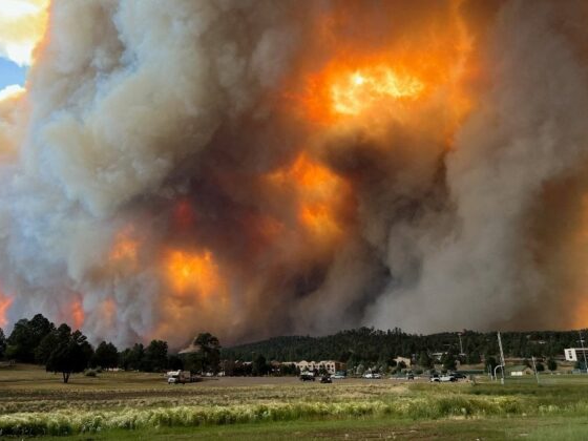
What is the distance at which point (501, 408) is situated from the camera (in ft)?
119

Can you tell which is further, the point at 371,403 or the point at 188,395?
the point at 188,395

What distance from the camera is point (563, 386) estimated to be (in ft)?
196

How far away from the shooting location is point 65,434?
1046 inches

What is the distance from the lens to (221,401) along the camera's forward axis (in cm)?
4581

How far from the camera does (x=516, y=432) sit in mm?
23365

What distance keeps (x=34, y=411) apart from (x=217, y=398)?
1856 centimetres

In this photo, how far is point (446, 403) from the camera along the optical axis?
3637 cm

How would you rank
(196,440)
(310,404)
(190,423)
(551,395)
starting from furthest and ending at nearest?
(551,395) > (310,404) > (190,423) > (196,440)

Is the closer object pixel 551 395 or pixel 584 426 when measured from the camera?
pixel 584 426

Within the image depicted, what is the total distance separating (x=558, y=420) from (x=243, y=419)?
669 inches

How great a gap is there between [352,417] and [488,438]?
12.5m

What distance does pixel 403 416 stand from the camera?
3325 centimetres

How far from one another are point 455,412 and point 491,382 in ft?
161

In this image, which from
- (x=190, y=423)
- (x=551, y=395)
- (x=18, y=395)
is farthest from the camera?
(x=18, y=395)

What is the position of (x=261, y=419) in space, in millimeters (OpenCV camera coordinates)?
(-1943, 11993, 32088)

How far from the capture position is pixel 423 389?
63.3m

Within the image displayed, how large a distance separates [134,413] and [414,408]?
57.1 feet

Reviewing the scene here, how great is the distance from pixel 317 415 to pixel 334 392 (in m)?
26.7

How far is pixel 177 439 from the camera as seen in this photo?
23.8 meters

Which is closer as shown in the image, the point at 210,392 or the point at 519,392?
the point at 519,392

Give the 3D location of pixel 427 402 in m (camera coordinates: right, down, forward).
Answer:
(9.03, 12.37, 36.64)

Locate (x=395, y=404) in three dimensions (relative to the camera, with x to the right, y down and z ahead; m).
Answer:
(6.92, 12.69, 37.04)
